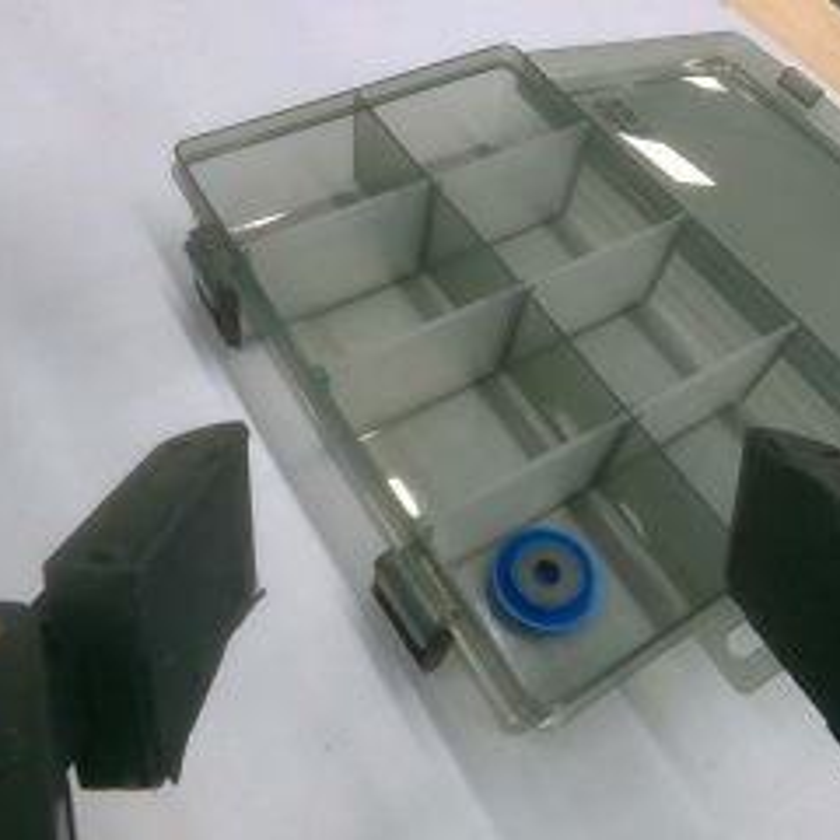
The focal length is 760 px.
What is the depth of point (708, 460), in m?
0.236
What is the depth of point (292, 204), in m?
0.263
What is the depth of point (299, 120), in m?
0.243
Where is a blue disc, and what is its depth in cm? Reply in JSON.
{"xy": [544, 586], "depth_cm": 20.0}
